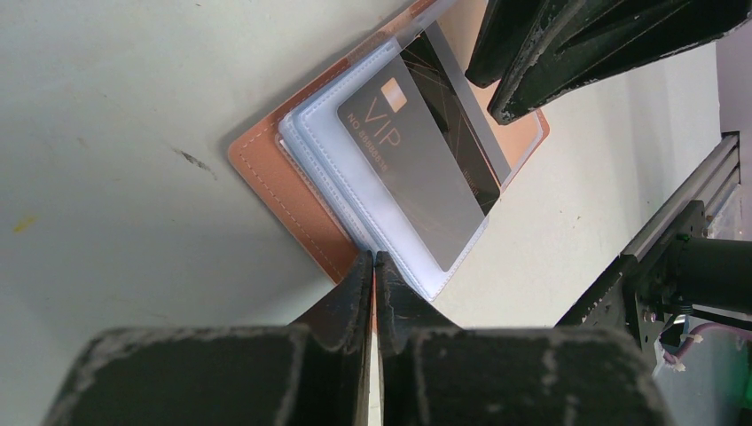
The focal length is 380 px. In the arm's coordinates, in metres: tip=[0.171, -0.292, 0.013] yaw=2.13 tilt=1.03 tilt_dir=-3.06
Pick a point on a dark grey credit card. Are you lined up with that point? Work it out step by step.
Dark grey credit card: pixel (417, 169)
Spot straight below the gripper: (361, 257)
Gap right in the picture: about 0.018 m
Gap up in the picture: about 0.036 m
Picture right, in the arm's axes = (cos(yaw), sin(yaw)) = (cos(2.13), sin(2.13)) = (-0.531, 0.848)
Picture up, in the arm's axes = (-sin(yaw), cos(yaw)) = (-0.848, -0.531)
Move = gap right * picture right + gap up * picture up = 0.018 * (-0.531, 0.848) + 0.036 * (-0.848, -0.531) = (-0.040, -0.004) m
New position = tip + move = (0.171, -0.292) + (-0.040, -0.004) = (0.131, -0.296) m
Distance to move = sqrt((-0.040)^2 + (-0.004)^2) = 0.040 m
Lined up (within 0.02 m)? 0.040 >= 0.02, so no
